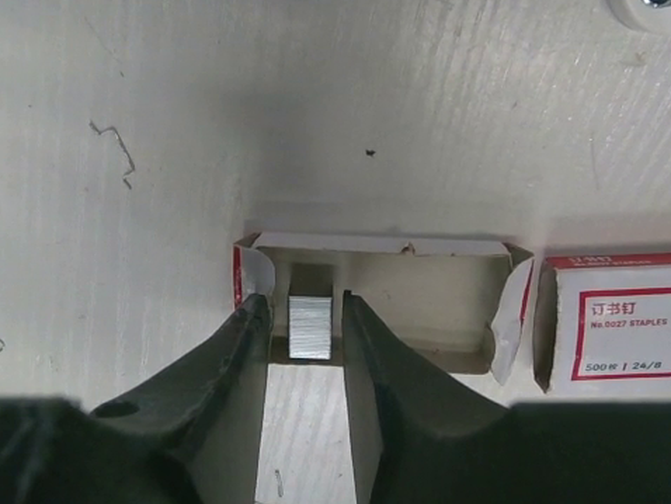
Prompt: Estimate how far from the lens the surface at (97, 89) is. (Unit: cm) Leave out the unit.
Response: 13.4

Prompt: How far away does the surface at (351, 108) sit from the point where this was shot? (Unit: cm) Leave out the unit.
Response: 13.5

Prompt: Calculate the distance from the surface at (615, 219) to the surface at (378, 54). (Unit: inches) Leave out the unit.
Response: 3.0

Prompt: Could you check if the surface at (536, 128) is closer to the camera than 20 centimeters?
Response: yes

